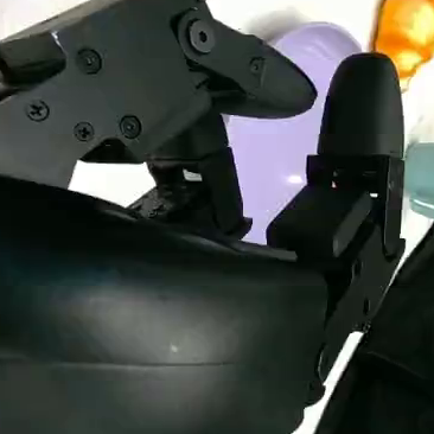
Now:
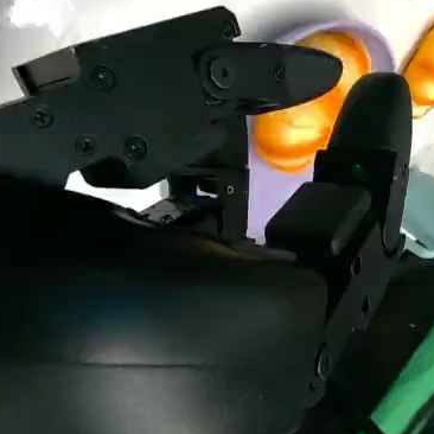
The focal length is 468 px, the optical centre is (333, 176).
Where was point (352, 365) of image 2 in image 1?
[423, 352]
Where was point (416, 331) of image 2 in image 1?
out of view
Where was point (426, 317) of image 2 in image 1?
out of view
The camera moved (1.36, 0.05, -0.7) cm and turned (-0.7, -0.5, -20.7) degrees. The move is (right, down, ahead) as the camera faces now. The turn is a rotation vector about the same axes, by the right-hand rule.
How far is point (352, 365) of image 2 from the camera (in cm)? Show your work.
In image 1: (423, 352)
Lens distortion: small
Without the rotation = (423, 352) rotated by (0.7, 0.5, 20.7) degrees = (360, 367)
Shift in x = 360 - 352 = 8 px, too small to triangulate
Estimated depth ≈ 86.1 cm
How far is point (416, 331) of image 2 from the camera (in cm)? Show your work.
In image 1: out of view, so can't triangulate
Estimated depth ≈ 94.7 cm
